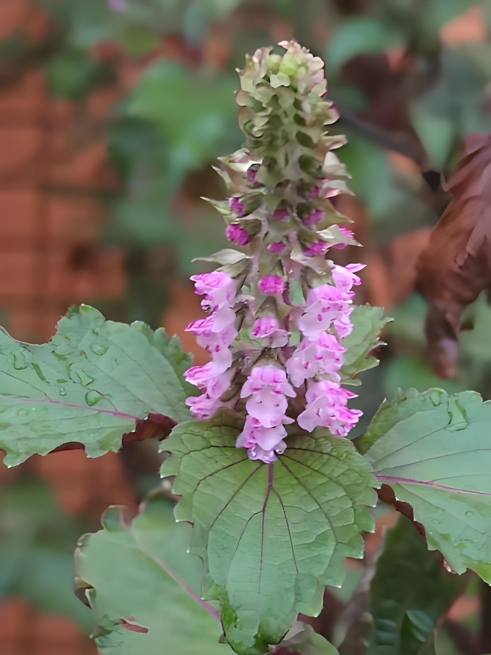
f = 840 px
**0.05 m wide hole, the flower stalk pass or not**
Yes.

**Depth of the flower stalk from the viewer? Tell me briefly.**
The depth at the flower stalk is 0.150 m.

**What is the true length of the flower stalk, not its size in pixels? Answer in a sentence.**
The actual length of the flower stalk is close to 0.075 m.

